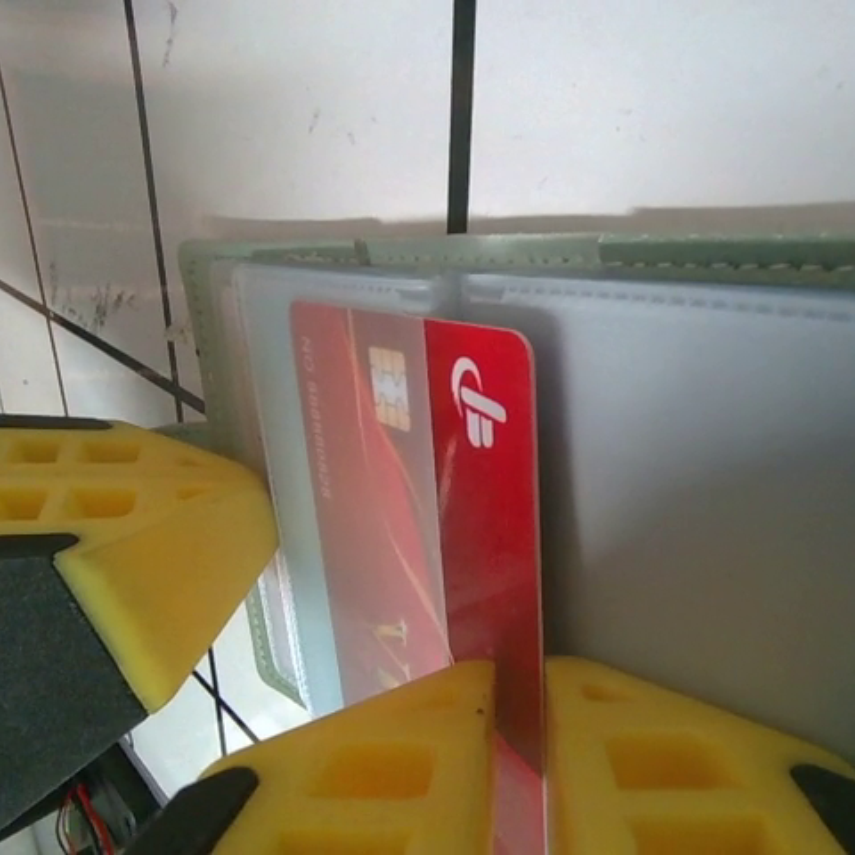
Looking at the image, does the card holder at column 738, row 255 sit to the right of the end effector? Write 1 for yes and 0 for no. 1
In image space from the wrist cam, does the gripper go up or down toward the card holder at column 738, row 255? up
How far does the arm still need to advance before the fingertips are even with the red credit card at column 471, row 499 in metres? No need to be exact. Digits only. 0.01
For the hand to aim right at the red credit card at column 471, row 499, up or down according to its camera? up
